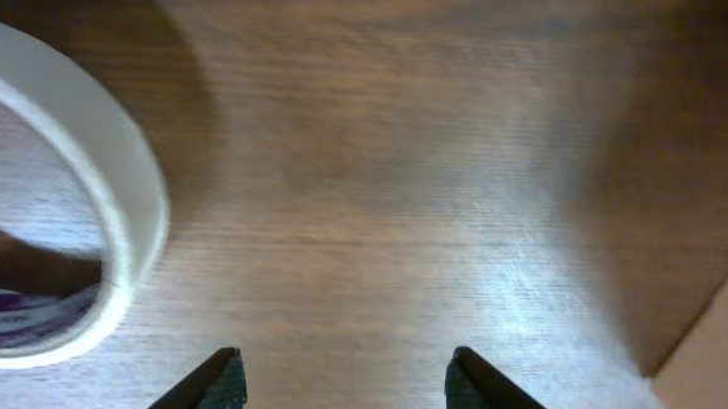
Prompt: in the cam frame, jaws up or down toward the white tape roll
Response: Looks like up.

Prompt: Is the white tape roll to the gripper's left or to its right?
Response: Easy: left.

Prompt: how far in front of the tool tip is the white tape roll, along the approach
Use cm.
Response: 2.2 cm from the fingertips.

